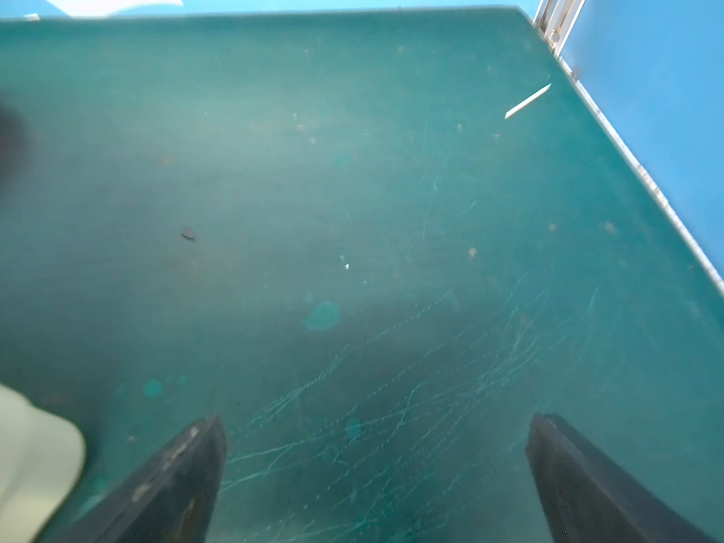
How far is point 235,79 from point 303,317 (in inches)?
8.83

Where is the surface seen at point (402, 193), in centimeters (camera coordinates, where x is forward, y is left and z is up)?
(23.5, -2.9, 5.2)

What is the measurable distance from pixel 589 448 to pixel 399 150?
8.55 inches

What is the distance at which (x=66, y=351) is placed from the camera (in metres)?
0.177

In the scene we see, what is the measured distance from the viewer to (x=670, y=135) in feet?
0.930

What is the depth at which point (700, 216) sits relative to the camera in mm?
267

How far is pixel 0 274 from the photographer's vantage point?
0.196 m

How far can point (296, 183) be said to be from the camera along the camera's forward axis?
0.237 m

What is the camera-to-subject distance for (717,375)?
18.0 centimetres

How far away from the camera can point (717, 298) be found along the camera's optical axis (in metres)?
0.202

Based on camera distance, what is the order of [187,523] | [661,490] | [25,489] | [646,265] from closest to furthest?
[187,523] < [25,489] < [661,490] < [646,265]

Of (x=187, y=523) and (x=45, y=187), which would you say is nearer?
(x=187, y=523)

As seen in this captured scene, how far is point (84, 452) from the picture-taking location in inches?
6.17

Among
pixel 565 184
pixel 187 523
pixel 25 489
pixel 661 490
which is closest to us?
pixel 187 523

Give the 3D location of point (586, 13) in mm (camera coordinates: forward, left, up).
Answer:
(361, -257, 275)

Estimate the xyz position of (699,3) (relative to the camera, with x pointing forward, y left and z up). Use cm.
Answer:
(25.1, -27.4, 20.2)

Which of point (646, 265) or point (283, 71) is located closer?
point (646, 265)

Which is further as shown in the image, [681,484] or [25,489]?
[681,484]

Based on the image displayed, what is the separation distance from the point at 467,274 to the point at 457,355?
4.9 centimetres

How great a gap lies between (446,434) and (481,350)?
4.5 centimetres

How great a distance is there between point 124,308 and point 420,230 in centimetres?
17.8

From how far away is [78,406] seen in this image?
16.6 cm

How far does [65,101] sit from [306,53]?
0.667 feet
